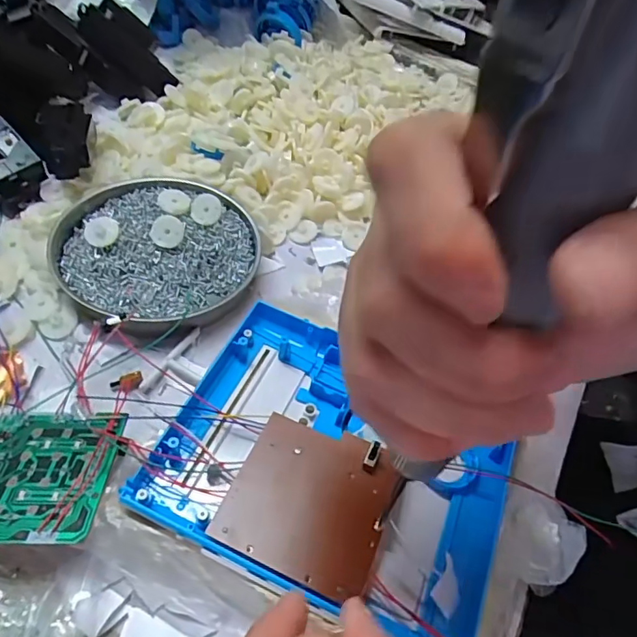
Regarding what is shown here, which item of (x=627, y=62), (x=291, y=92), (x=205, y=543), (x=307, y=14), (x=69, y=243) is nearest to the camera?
(x=627, y=62)

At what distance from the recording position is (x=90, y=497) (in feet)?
0.78

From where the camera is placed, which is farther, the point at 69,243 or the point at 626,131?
the point at 69,243

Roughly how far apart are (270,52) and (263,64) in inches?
0.69

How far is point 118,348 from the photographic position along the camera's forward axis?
32.1cm

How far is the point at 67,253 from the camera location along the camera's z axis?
1.157ft

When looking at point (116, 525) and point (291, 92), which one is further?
point (291, 92)

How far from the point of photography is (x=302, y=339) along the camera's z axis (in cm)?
30.3

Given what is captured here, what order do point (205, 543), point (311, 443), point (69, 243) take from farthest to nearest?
point (69, 243)
point (311, 443)
point (205, 543)

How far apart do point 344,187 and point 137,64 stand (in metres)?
0.22

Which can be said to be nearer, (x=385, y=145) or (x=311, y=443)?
(x=385, y=145)

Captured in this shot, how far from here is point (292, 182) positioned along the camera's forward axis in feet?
1.35

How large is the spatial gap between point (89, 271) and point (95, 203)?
0.06 m

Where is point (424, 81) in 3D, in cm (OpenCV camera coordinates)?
(12.1, -27.0, 58.4)

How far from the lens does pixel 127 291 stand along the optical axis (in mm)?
348

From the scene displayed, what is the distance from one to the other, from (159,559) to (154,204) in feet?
0.83

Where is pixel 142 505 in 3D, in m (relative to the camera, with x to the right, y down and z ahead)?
(-0.078, 0.083, 0.227)

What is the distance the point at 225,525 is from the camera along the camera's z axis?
0.757 feet

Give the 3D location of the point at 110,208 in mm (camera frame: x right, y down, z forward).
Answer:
(-155, -82, 381)

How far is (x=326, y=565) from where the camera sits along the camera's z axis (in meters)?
0.22

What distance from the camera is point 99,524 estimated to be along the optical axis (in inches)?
9.02

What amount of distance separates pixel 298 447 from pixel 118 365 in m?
0.13

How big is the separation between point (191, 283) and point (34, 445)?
145 millimetres
